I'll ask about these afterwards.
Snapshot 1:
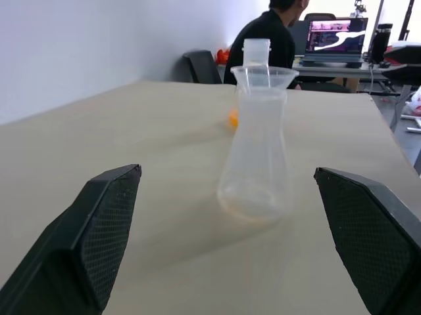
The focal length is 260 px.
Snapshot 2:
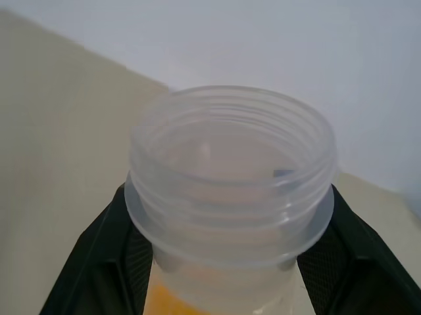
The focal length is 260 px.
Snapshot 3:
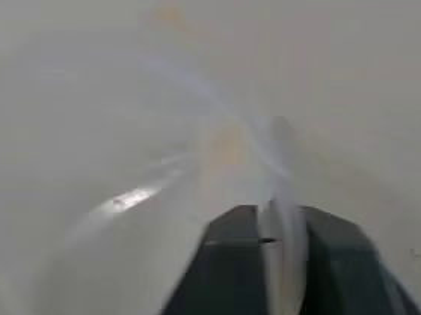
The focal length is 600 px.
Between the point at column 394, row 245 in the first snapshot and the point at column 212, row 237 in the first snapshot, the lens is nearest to the point at column 394, row 245 in the first snapshot.
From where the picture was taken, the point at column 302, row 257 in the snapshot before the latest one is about 8 cm away.
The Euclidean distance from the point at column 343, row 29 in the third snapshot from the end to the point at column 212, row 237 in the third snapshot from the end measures 143 cm.
